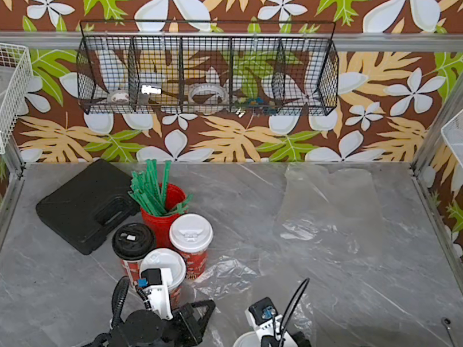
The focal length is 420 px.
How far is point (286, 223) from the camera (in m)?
1.043
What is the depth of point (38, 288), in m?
0.982
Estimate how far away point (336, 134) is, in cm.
119.1
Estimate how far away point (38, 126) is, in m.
1.166
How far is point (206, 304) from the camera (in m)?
0.762
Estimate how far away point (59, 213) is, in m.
1.068
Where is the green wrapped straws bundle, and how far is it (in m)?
(147, 188), 0.949 m
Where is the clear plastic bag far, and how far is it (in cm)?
(322, 209), 108.6 cm
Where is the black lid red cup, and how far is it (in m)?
(132, 241), 0.848 m
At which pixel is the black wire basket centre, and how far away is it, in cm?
(155, 66), 101.1 cm
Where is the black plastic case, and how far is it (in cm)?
(82, 210), 106.0 cm
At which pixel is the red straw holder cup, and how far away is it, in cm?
(174, 195), 99.3 cm
